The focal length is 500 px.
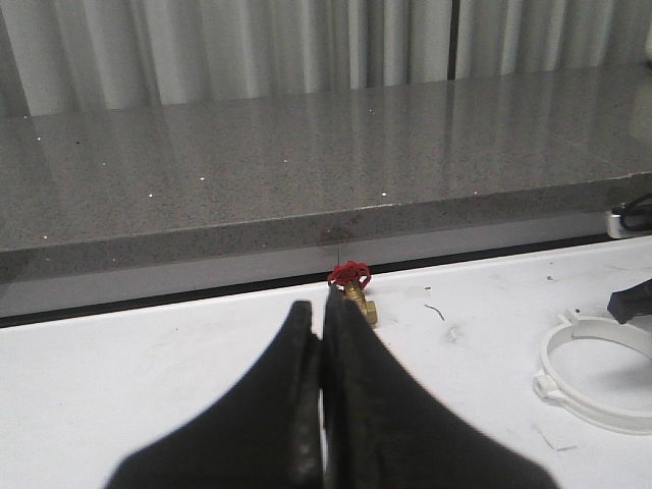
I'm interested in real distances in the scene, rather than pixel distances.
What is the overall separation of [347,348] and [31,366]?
0.536 metres

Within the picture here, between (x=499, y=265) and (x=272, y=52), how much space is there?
0.776 m

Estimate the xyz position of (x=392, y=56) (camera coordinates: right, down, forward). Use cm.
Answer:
(15.5, -39.1, 118.4)

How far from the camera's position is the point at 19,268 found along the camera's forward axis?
555mm

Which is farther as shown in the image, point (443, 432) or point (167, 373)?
point (167, 373)

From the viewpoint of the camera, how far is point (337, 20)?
1.146 m

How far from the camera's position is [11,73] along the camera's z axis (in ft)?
3.545

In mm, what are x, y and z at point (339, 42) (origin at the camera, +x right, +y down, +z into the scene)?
(30, -419, 1168)

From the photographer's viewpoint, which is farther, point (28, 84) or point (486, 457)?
point (28, 84)

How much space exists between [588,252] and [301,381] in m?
0.665

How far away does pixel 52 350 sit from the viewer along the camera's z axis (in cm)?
53.5

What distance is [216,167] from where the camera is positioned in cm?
74.8

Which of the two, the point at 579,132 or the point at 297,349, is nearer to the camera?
the point at 297,349

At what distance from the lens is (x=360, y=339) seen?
0.322 ft

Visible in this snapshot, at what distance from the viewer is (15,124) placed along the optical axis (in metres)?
1.041

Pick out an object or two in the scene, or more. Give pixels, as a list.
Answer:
- ring [571, 392]

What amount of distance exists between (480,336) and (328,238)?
0.203 m

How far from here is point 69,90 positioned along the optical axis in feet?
3.660
